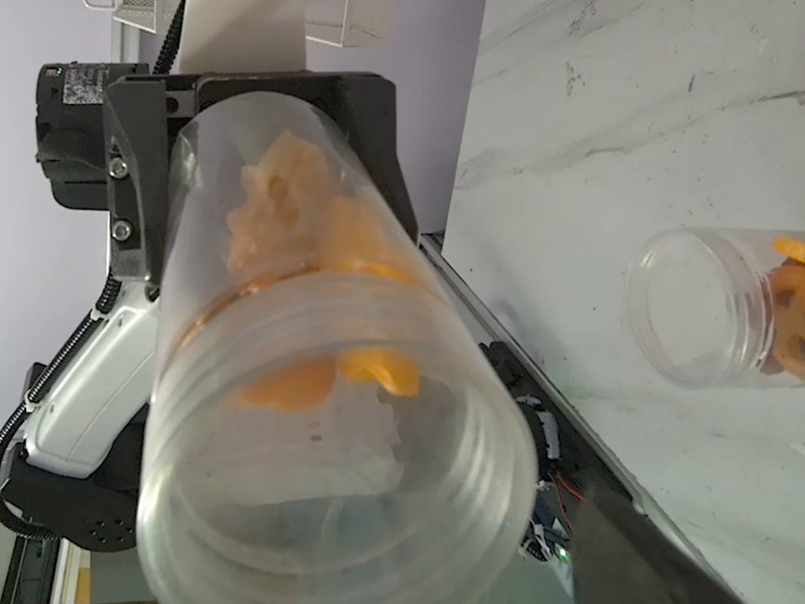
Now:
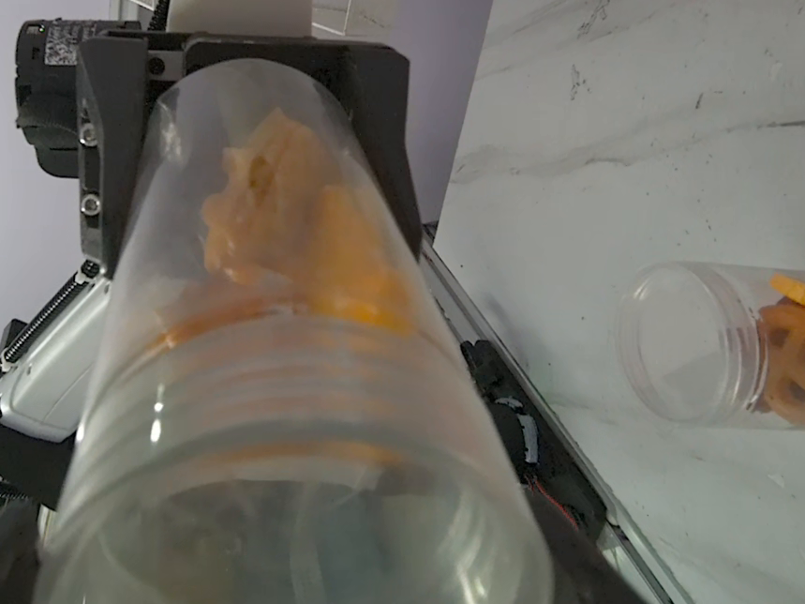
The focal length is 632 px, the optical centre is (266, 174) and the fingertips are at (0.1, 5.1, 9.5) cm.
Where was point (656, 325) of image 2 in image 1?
[664, 298]
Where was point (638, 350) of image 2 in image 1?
[648, 320]
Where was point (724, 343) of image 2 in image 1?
[732, 308]
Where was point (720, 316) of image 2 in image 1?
[726, 281]
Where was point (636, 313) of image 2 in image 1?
[644, 283]
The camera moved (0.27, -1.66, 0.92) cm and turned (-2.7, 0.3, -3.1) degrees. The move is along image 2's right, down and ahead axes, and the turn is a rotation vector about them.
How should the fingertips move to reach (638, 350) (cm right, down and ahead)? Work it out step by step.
In image 1: (648, 320)
Lens distortion: small
With the camera's turn undone = (648, 320) rotated by (2.7, -0.3, 3.1) degrees = (632, 309)
Shift in y = 309 - 350 = -41 px
Pixels from centre = 309 - 174 = 135 px
Depth = (focal length * move down - pixels from centre * move ahead) / shift = (632 * (-1.66) - 135 * 0.92) / (-41) = (-1049.12 - 124.2) / (-41) = -1173.32 / (-41) = 28.6 cm
Right of the camera ~ 16.9 cm
Down from the camera ~ 7.4 cm
Offset = (right, down, depth) - fingertips = (16.9, 7.4, 28.6) - (0.1, 5.1, 9.5) = (16.8, 2.3, 19.1) cm
Would closing now pinch that exact spot? no
